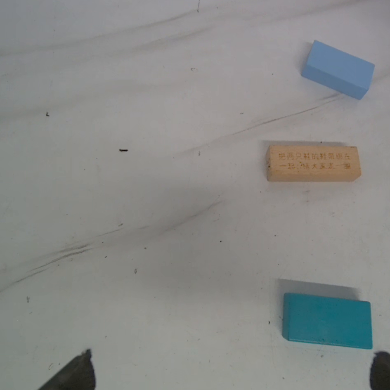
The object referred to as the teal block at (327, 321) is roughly six centimetres long.
